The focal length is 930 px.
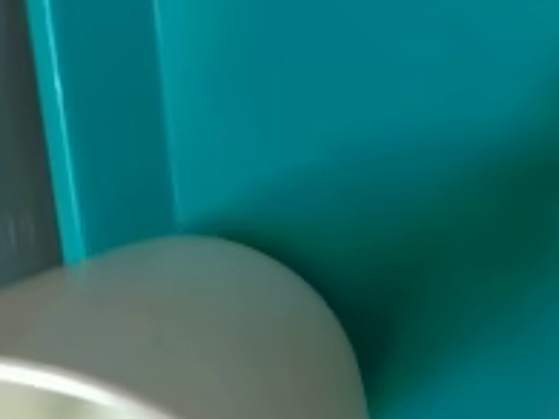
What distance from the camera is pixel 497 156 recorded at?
14.4 cm

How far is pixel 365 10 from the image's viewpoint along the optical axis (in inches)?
5.96

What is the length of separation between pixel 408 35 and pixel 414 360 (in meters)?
0.054

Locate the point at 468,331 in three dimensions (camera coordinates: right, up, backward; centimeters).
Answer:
(3.2, -2.0, -15.2)

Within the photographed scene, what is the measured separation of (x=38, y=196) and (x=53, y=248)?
0.033 feet

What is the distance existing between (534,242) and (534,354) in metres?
0.019

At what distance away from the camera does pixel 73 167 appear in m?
0.169

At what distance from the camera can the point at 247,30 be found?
163mm

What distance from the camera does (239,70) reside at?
165 millimetres

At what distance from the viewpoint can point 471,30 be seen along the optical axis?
0.143 meters

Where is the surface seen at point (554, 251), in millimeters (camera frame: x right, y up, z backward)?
(43, -6, -142)

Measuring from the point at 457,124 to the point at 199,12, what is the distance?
0.165 ft

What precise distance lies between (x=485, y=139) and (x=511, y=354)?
0.035 m

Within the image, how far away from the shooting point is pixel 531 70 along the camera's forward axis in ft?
0.457

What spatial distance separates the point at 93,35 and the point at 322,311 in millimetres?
61

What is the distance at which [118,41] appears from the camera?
0.170 m

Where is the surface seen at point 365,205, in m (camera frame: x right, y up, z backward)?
(0.015, 0.001, -0.157)

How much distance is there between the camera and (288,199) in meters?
0.165
